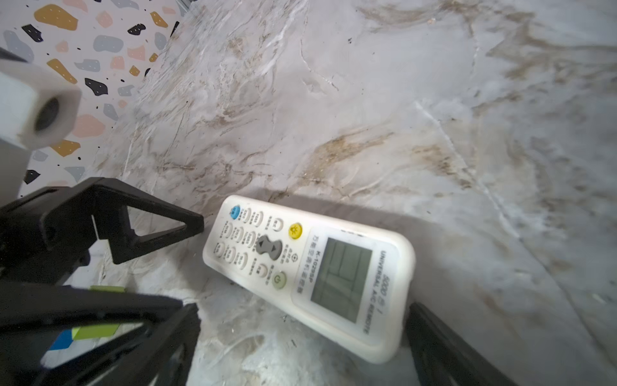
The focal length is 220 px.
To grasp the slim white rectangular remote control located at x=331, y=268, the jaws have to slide right.
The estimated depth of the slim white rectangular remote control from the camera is 0.10 metres.
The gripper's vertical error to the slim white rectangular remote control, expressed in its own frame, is 0.01 metres up.
